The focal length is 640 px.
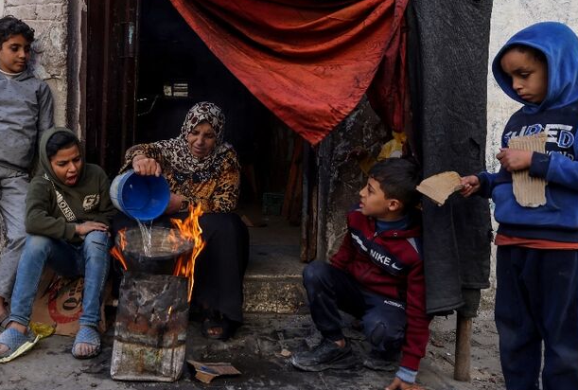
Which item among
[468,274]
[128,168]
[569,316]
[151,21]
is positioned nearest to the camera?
[569,316]

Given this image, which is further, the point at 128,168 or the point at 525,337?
the point at 128,168

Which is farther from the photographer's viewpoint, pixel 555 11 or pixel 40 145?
pixel 555 11

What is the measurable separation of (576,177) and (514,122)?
422 mm

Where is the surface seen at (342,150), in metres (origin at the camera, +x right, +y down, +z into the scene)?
(0.37, -0.31, 4.43)

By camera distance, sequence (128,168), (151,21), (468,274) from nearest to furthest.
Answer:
(468,274) → (128,168) → (151,21)

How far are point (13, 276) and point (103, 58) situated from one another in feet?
5.05

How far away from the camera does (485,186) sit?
3.07m

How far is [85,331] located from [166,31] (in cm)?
601

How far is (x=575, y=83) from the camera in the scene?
111 inches

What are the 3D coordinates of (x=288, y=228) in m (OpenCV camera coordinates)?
(-0.01, 0.33, 6.34)

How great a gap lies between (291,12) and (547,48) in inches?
47.2

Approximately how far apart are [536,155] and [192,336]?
226cm

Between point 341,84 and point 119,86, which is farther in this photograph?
point 119,86

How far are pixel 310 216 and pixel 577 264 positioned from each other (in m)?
2.20

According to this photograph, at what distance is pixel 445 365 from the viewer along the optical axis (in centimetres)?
372

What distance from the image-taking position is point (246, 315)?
4318 mm

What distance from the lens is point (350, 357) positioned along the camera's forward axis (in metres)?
3.61

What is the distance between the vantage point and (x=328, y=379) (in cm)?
342

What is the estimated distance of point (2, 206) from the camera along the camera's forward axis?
3916 millimetres

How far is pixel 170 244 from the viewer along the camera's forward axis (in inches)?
143

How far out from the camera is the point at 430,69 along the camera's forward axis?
10.5ft

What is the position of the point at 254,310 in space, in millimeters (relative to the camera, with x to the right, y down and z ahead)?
(-234, 790, 4381)
